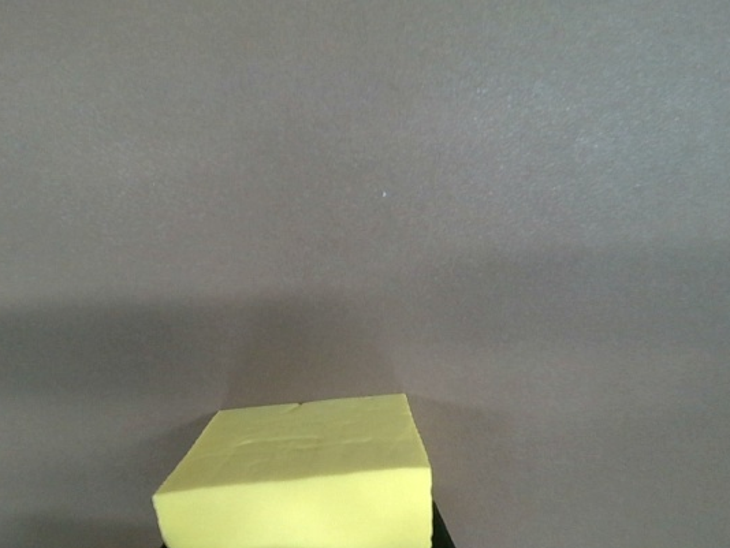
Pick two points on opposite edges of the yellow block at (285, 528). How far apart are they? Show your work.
Actual size ~ 6.0 cm
Edge pixels: (163, 534), (429, 523)
Apparent size = sqrt((429 - 163)**2 + (534 - 523)**2) = 266 px
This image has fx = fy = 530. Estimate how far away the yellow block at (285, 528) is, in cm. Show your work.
Depth = focal length * actual size / apparent size = 530 * 6.0 / 266 = 12.0 cm
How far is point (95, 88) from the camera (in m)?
0.16
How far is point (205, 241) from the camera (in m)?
0.17
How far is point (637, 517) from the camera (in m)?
0.18
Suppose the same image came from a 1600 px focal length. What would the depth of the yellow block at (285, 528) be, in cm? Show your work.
Depth = focal length * actual size / apparent size = 1600 * 6.0 / 266 = 36.1 cm
